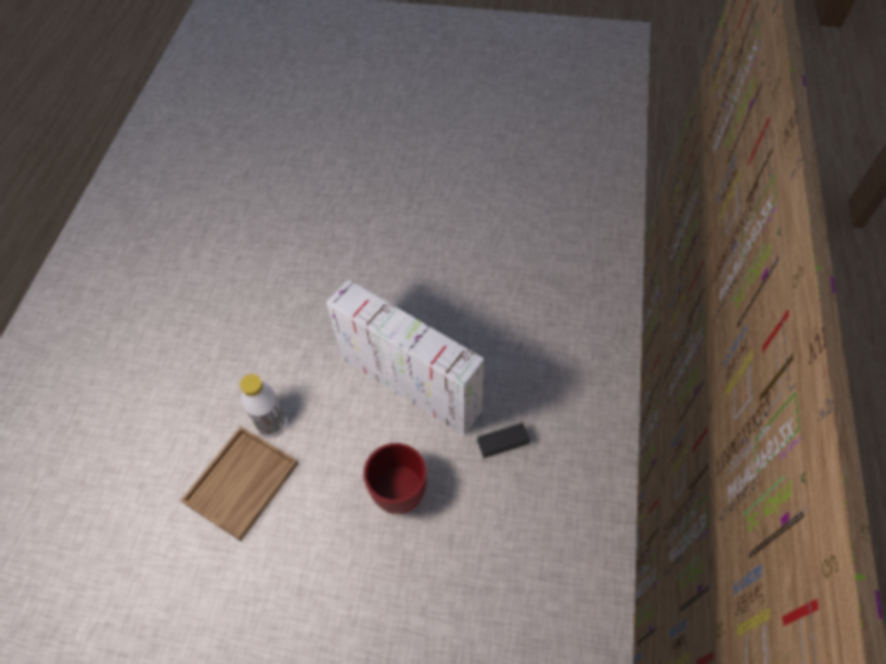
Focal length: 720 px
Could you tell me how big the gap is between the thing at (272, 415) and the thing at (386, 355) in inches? Approx. 5 inches
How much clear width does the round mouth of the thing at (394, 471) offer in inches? Approx. 3 inches
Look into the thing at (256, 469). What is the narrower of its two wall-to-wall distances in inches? Approx. 4 inches
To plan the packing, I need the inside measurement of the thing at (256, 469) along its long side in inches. Approx. 5 inches
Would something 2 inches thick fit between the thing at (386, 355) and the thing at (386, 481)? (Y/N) Y
